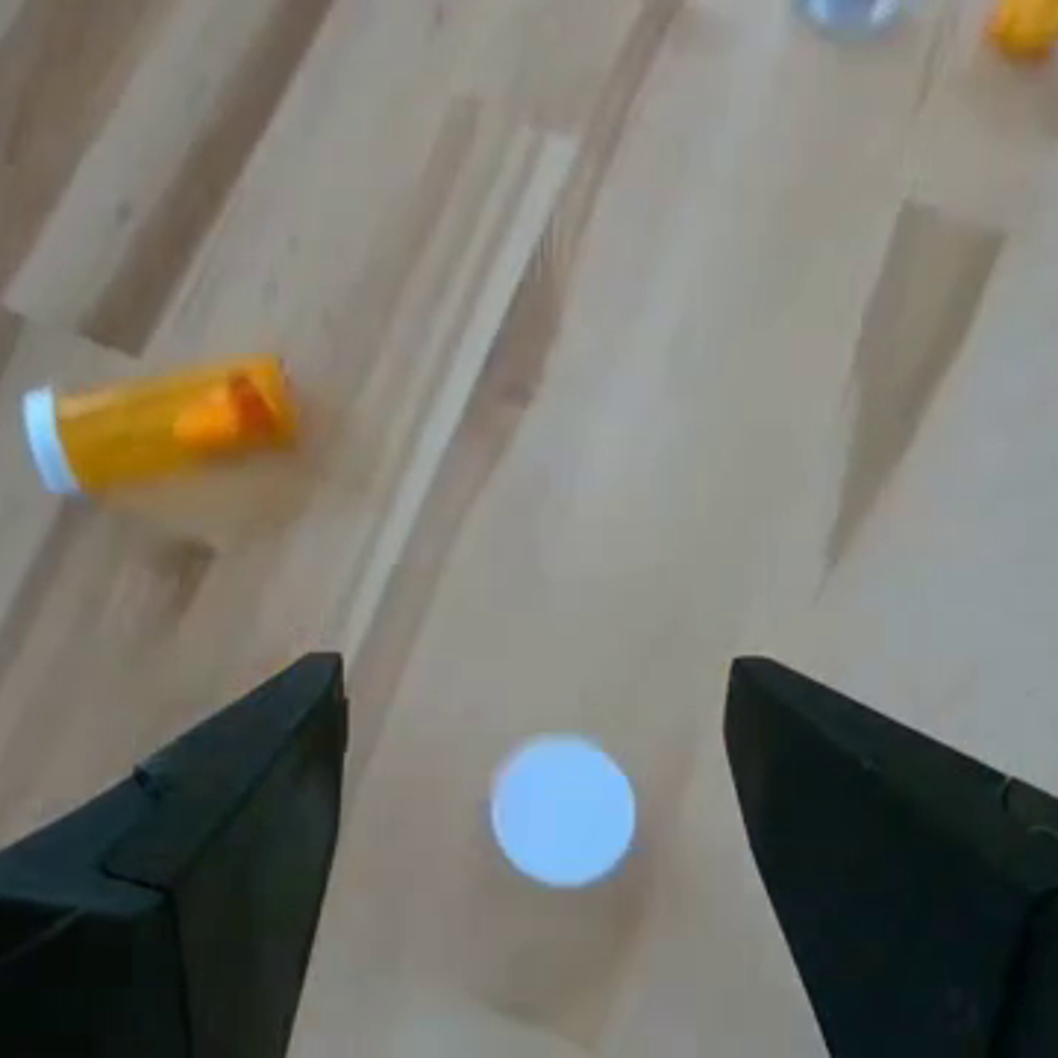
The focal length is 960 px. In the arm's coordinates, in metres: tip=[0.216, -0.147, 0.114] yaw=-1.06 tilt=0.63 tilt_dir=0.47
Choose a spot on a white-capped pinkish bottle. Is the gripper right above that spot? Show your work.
White-capped pinkish bottle: at (565, 815)
Going straight down, the gripper lands at: (496, 760)
Gap right in the image ~ 0.009 m
Gap up in the image ~ -0.013 m
Image right, in the arm's axes = (cos(yaw), sin(yaw)) = (cos(-1.06), sin(-1.06)) = (0.489, -0.872)
Image up, in the arm's axes = (-sin(yaw), cos(yaw)) = (0.872, 0.489)
Move = gap right * image right + gap up * image up = 0.009 * (0.489, -0.872) + (-0.013) * (0.872, 0.489) = (-0.007, -0.014) m
New position = tip + move = (0.216, -0.147) + (-0.007, -0.014) = (0.209, -0.161) m
Distance to move = sqrt((-0.007)**2 + (-0.014)**2) = 0.016 m
Lined up (within 0.02 m)? 0.016 < 0.02, so yes
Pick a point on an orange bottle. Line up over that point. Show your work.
Orange bottle: at (154, 427)
Going straight down, the gripper lands at: (496, 760)
Gap right in the image ~ -0.087 m
Gap up in the image ~ 0.081 m
Image right, in the arm's axes = (cos(yaw), sin(yaw)) = (cos(-1.06), sin(-1.06)) = (0.489, -0.872)
Image up, in the arm's axes = (-sin(yaw), cos(yaw)) = (0.872, 0.489)
Move = gap right * image right + gap up * image up = -0.087 * (0.489, -0.872) + 0.081 * (0.872, 0.489) = (0.028, 0.115) m
New position = tip + move = (0.216, -0.147) + (0.028, 0.115) = (0.244, -0.032) m
Distance to move = sqrt(0.028**2 + 0.115**2) = 0.118 m
Lined up before moving (within 0.02 m)? 0.118 >= 0.02, so no
